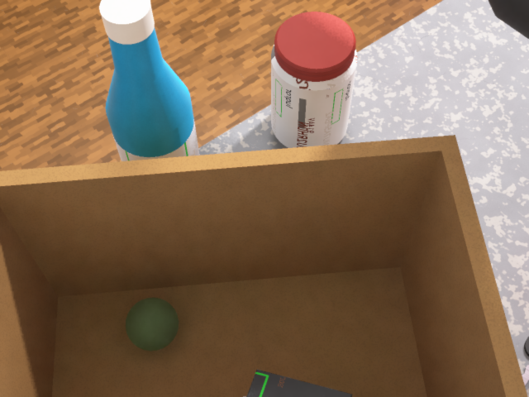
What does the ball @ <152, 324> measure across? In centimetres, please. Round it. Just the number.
4
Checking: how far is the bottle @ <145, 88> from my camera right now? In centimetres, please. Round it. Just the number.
47
